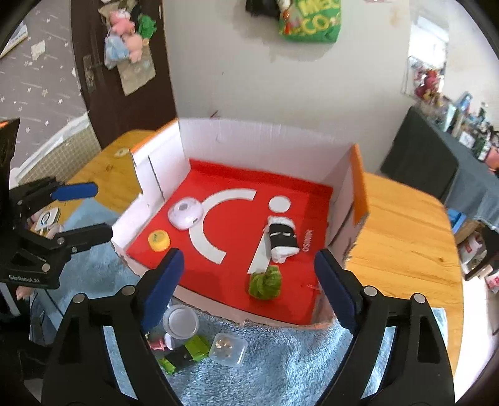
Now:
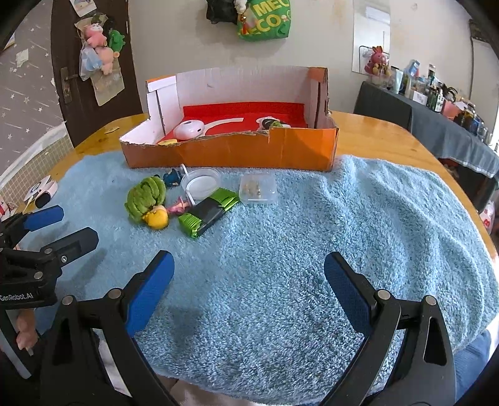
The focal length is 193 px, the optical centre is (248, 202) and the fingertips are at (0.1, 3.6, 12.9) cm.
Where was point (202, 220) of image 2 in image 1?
[176, 367]
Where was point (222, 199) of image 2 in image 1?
[195, 353]
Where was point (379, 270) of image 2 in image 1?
out of view
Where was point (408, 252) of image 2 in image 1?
out of view
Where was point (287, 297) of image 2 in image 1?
out of view
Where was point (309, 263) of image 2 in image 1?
out of view
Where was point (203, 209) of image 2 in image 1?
[178, 358]
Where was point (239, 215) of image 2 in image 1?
[207, 366]
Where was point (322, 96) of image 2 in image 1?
[350, 228]
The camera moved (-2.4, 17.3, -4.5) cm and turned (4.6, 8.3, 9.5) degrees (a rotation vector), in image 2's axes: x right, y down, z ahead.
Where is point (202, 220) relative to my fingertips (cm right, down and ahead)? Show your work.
Match in image 1: (176, 367)
Lens distortion: too large to triangulate
Depth by eye ~ 15.2 cm
Right of the camera ~ -3.8 cm
Down from the camera ~ 1.5 cm
From the fingertips = (right, down, depth) - fingertips = (-3.8, 1.5, 15.2) - (0.1, 3.6, 12.9) = (-3.9, -2.1, 2.3) cm
Is that point where the fingertips would close? no
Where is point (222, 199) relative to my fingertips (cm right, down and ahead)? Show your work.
Match in image 1: (195, 353)
Lens distortion: too large to triangulate
Depth by eye ~ 17.0 cm
Right of the camera = (x - centre x) * depth / focal length = (222 - 248) * 17.0 / 193 = -2.3 cm
Down from the camera = (y - centre y) * depth / focal length = (199 - 202) * 17.0 / 193 = -0.3 cm
From the fingertips = (right, down, depth) - fingertips = (-2.3, -0.3, 17.0) - (0.1, 3.6, 12.9) = (-2.4, -3.9, 4.1) cm
Is that point where the fingertips would close? no
